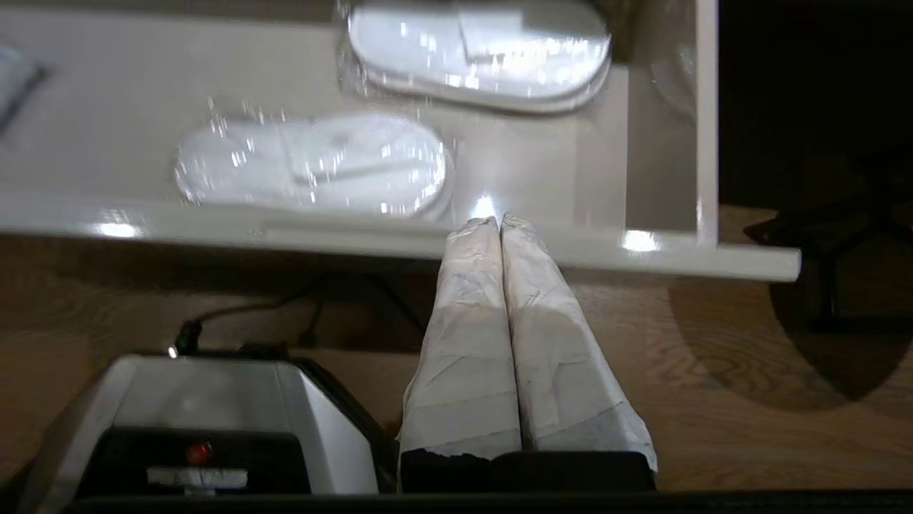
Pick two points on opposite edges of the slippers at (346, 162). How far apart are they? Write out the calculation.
True span ≈ 27.4 cm
Endpoints: (177, 151), (451, 170)
Span in pixels = √((451 - 177)² + (170 - 151)²) = 275 px
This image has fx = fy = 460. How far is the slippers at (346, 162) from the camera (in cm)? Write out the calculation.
Distance = focal length × true span / span in pixels = 460 × 27.4 / 275 = 45.8 cm
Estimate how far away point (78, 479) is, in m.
0.571
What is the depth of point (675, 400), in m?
0.843
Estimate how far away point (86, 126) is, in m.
0.479
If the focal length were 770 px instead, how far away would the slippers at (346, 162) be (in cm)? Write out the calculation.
Distance = focal length × true span / span in pixels = 770 × 27.4 / 275 = 76.7 cm
